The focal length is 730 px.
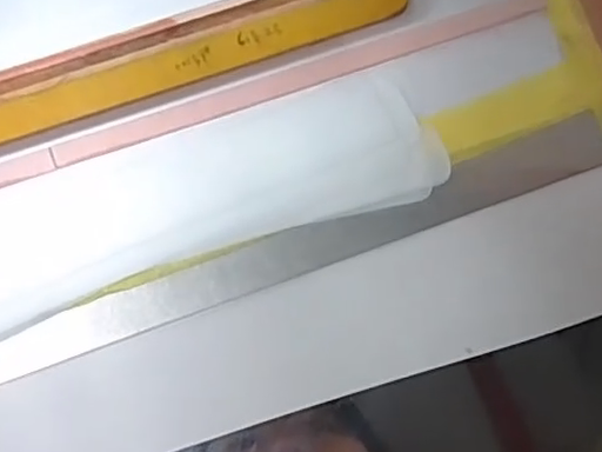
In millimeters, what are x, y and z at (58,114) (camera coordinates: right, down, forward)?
(-97, -44, 287)

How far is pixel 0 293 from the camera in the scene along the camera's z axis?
0.285 meters

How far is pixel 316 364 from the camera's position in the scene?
0.309 m

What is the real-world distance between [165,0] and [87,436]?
0.619ft

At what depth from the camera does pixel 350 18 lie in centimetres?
30.0

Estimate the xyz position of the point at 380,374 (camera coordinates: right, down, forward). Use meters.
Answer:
(0.033, 0.061, 0.304)

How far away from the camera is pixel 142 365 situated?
11.67 inches

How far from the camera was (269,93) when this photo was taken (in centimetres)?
31.1

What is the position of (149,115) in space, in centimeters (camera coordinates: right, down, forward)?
(-6.4, -4.6, 30.6)

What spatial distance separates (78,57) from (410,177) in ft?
0.474

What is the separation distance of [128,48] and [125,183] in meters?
0.054

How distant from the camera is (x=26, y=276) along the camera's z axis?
0.285 meters

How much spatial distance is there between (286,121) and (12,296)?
13.3 centimetres

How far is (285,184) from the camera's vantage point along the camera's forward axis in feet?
1.007

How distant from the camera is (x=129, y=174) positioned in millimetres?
300

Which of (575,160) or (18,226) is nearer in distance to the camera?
(18,226)

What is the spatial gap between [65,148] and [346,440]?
366 mm

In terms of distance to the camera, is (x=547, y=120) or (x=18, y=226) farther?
(x=547, y=120)

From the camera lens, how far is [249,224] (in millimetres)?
303

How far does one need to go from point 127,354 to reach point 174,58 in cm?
12.2

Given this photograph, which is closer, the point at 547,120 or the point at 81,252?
the point at 81,252
